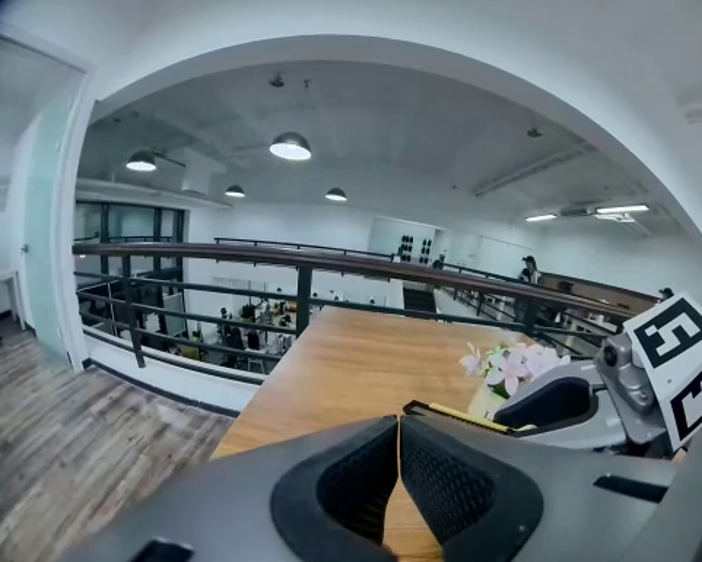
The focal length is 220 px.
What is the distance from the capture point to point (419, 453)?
0.241ft

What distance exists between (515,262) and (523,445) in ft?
22.219

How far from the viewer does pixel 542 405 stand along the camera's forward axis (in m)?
0.135

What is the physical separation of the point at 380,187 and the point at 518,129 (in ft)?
11.293

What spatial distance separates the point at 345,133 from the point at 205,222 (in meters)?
4.681

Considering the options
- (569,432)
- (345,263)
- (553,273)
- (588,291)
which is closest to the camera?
(569,432)

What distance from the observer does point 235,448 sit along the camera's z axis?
252mm

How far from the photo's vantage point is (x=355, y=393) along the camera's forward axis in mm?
409

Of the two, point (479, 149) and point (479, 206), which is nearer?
point (479, 149)

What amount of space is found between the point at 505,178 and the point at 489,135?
1442mm

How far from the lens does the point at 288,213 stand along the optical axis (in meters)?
6.224

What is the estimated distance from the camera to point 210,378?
1350 mm

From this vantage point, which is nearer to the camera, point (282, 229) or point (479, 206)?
point (479, 206)

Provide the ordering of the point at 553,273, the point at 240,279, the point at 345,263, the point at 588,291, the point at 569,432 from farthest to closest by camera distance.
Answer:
1. the point at 240,279
2. the point at 553,273
3. the point at 588,291
4. the point at 345,263
5. the point at 569,432

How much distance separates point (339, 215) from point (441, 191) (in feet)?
9.034

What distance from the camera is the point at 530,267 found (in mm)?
4635

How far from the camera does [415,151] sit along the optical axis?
4474mm

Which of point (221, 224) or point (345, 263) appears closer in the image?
point (345, 263)

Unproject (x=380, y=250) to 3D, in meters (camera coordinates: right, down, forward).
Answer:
(0.781, -0.849, 6.012)

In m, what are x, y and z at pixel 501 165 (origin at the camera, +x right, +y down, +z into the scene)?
(3.138, -2.677, 3.936)

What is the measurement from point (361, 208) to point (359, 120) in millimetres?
2284

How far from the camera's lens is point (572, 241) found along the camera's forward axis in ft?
13.136

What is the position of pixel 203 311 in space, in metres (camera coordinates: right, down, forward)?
(-3.893, 0.692, 5.417)
